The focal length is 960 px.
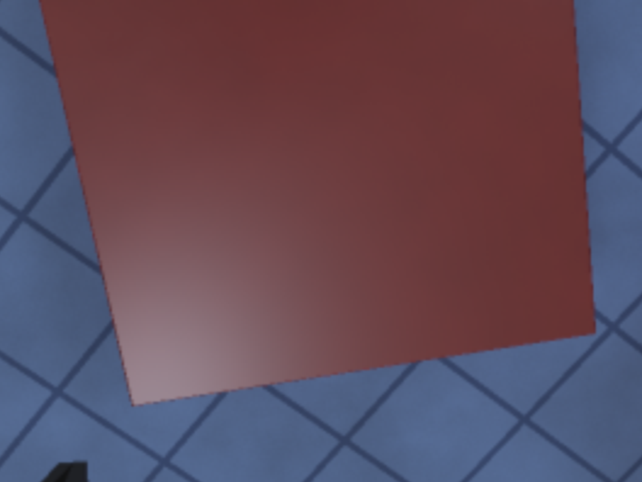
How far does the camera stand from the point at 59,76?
0.280 metres

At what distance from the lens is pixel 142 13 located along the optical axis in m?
0.275

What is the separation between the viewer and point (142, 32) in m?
0.277

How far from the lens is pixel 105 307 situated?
1.125 feet

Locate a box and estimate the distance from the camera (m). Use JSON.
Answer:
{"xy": [327, 122], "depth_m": 0.290}

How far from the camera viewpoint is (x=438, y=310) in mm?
315
